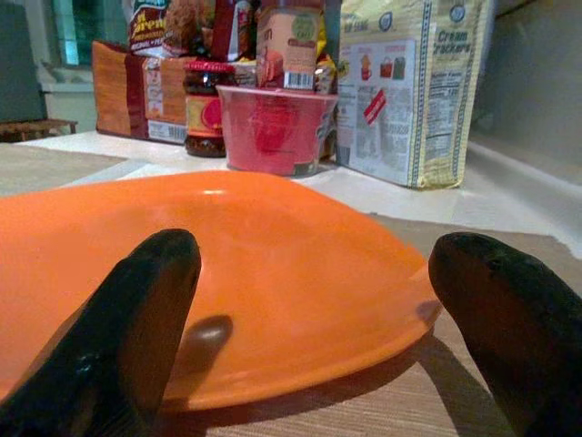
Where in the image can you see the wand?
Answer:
I can't see the wand here.
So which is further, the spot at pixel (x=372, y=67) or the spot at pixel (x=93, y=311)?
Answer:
The spot at pixel (x=372, y=67)
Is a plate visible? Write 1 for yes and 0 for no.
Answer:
1
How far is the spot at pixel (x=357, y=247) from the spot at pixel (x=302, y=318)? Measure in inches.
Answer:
2.6 inches
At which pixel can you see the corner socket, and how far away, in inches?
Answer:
I'd need a view that shows the corner socket, and this one doesn't.
